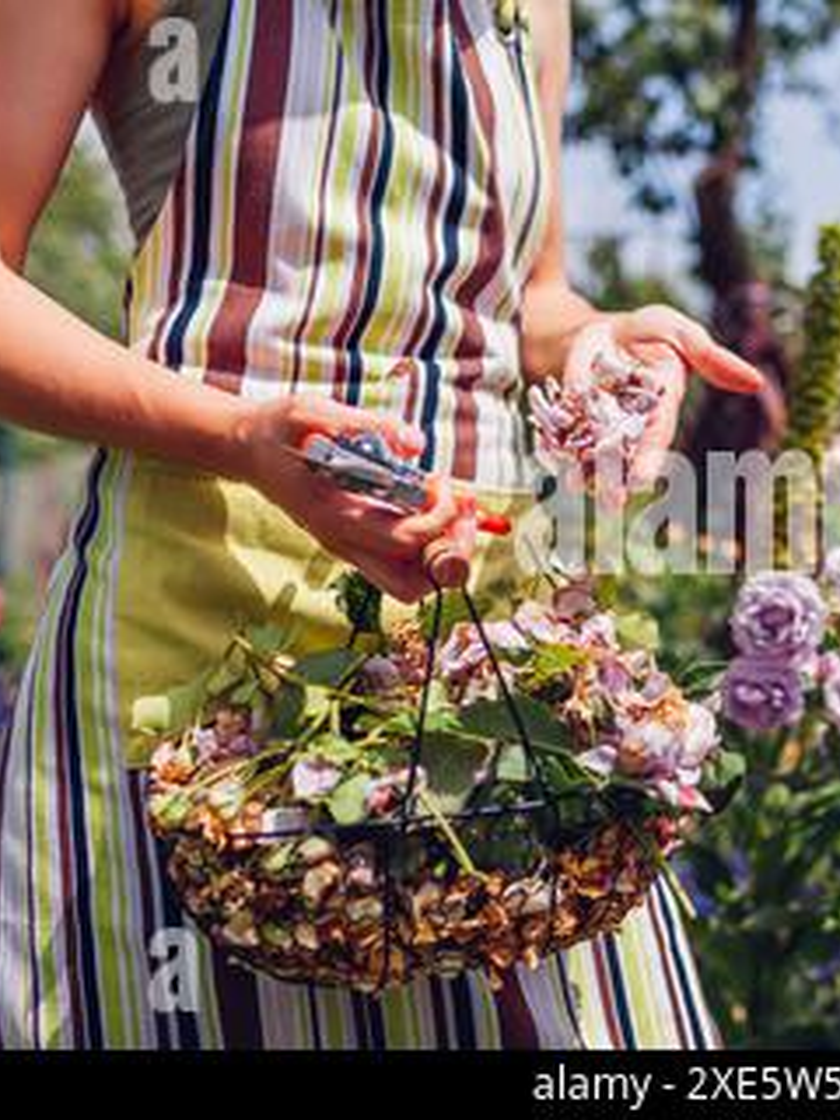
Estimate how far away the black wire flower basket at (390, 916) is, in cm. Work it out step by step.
Edges: (173, 882), (661, 869)
True size ~ 26.2 cm
Size in the image = sqrt((661 - 173)**2 + (882 - 869)**2) = 488 px
Focal length ~ 1970 px
Depth = focal length * true size / size in the image = 1970 * 26.2 / 488 = 105.8 cm
